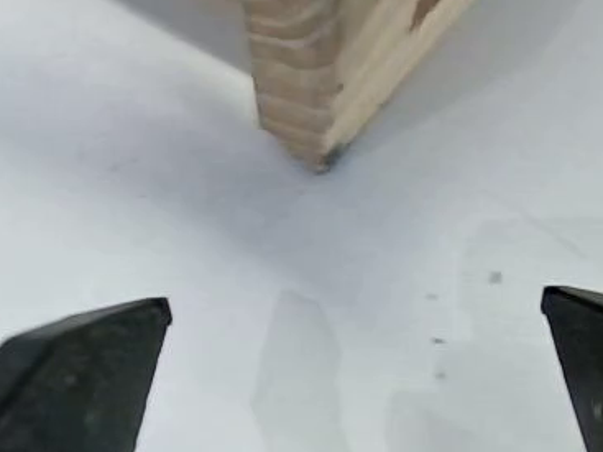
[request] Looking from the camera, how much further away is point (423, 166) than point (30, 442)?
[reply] Approximately 10.7 cm.
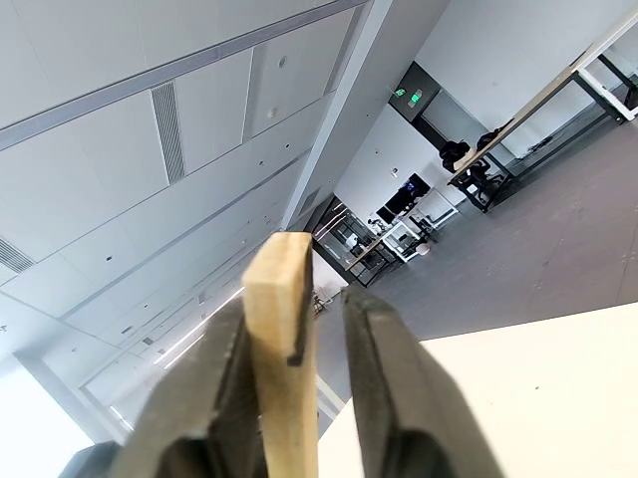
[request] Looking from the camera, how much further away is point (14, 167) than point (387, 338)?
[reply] Approximately 152.9 cm.
